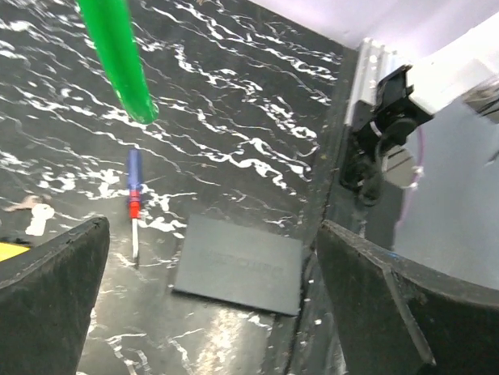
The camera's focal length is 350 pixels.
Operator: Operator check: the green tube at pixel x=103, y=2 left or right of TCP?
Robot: left
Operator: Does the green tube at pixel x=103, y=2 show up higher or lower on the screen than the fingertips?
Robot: higher
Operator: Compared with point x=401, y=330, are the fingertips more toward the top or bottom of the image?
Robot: top
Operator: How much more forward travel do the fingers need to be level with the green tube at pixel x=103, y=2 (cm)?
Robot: 1.2cm
